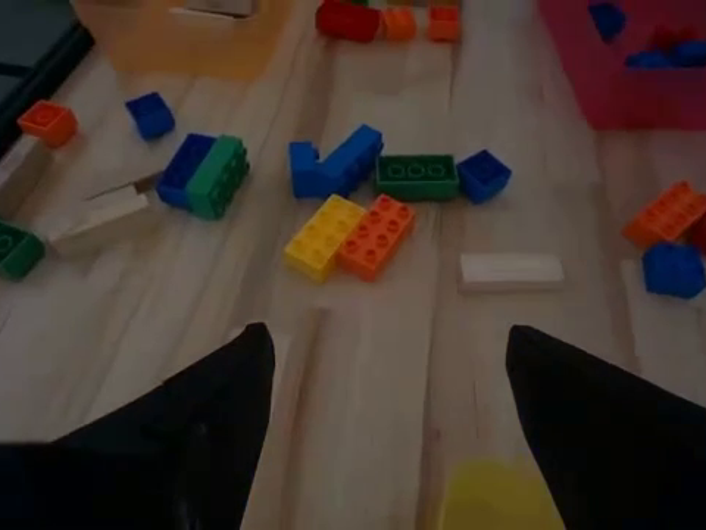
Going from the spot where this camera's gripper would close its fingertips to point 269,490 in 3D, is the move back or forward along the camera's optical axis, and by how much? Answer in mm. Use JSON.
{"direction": "forward", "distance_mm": 161}

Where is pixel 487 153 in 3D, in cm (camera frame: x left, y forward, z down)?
(-11.0, 39.0, -9.1)

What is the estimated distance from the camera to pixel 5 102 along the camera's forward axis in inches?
17.00

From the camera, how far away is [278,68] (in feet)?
1.617

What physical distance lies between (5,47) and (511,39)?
7.306 feet

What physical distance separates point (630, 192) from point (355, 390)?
0.290 m

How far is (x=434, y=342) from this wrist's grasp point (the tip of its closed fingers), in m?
0.220

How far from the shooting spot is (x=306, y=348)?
0.319 m

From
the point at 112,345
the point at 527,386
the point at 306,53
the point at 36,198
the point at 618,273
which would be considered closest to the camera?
the point at 527,386

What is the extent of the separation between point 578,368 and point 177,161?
369 mm

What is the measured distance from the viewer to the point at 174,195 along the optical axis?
36.8 centimetres

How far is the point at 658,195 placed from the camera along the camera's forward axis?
1.304ft

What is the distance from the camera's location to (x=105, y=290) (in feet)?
1.128

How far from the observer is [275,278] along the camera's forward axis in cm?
35.0

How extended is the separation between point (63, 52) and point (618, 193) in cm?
54.9

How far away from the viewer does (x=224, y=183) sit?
1.222ft

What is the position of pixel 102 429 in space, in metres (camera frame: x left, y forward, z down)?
(0.032, 0.061, 0.021)

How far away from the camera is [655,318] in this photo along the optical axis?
33.3 centimetres

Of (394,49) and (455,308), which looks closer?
(455,308)

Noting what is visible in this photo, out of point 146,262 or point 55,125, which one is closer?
point 146,262

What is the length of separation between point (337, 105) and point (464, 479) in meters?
0.344

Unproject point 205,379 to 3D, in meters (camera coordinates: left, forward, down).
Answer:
(0.024, 0.077, 0.018)

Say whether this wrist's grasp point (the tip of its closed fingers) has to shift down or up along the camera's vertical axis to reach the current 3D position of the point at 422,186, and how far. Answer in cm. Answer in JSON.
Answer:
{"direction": "up", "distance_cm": 8.2}

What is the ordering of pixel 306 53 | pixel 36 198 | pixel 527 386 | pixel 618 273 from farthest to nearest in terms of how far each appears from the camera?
pixel 306 53 > pixel 36 198 > pixel 618 273 > pixel 527 386

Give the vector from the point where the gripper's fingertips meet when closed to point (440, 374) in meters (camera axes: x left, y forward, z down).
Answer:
(-0.047, 0.200, 0.051)

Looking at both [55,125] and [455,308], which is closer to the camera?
[455,308]

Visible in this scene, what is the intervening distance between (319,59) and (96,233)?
0.289m
